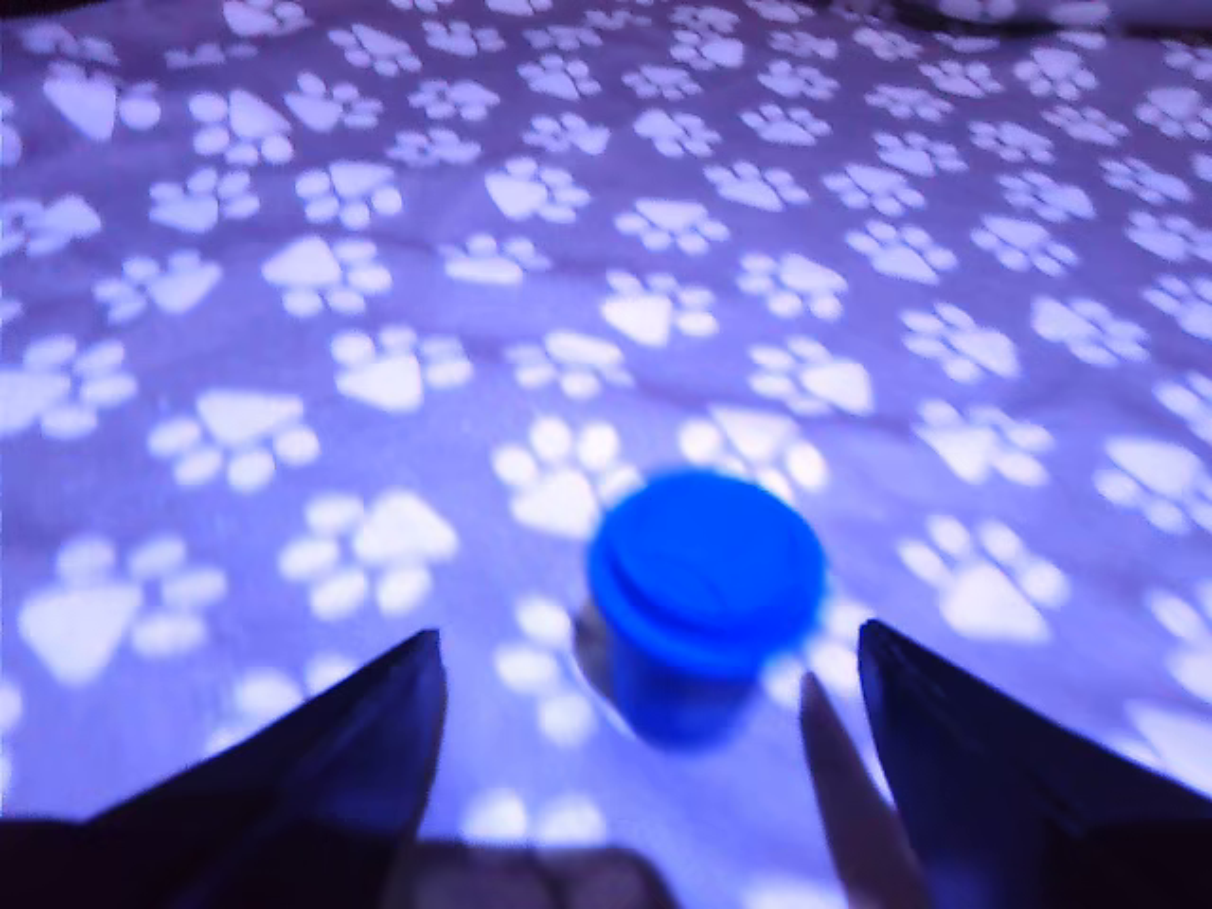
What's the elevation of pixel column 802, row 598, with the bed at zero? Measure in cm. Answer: It's 3.7 centimeters up.
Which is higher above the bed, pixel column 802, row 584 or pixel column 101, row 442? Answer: It's pixel column 802, row 584.
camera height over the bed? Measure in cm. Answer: The camera is at 13.7 centimeters.
